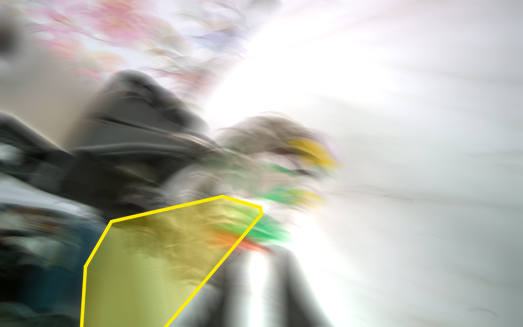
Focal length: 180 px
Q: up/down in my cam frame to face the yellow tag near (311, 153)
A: up
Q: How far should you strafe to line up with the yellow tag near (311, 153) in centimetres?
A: right 4.4cm
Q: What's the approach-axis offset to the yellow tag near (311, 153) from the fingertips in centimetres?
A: 6.1cm
